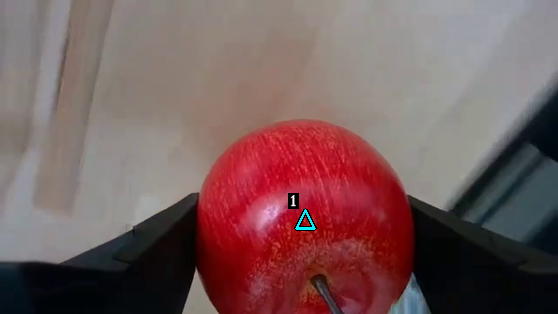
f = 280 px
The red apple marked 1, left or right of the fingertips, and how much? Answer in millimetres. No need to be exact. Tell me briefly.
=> 3 millimeters left, roughly.
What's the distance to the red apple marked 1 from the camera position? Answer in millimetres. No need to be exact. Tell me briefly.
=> Roughly 76 millimeters.
